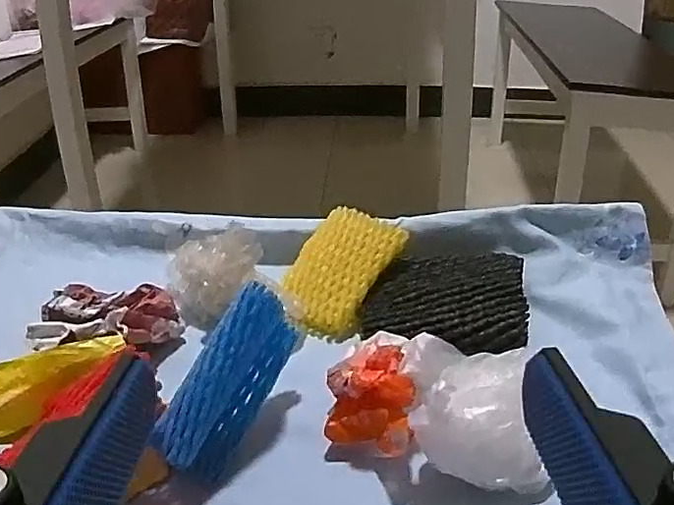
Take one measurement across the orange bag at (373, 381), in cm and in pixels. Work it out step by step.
Actual size ≈ 5.1 cm
Edges: (365, 449), (378, 341)
Apparent size = √((378 − 365)² + (449 − 341)²) = 109 px
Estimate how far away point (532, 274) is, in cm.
37.3
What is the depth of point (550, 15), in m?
1.484
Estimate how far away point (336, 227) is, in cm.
38.5
